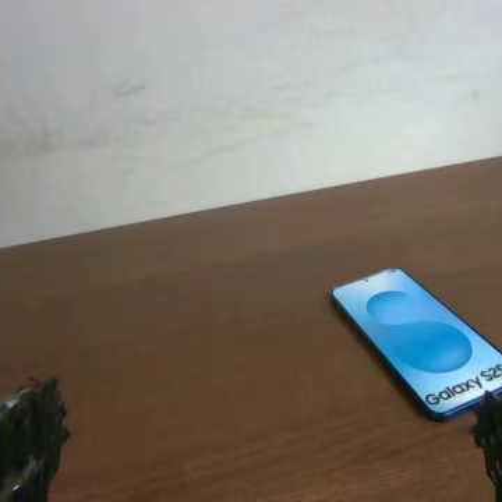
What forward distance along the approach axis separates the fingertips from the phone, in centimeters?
Depth-wise, along the approach, the phone lies in front of the fingers by 17.7 centimeters.
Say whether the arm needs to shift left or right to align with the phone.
The side of the gripper that the phone is on is the right.
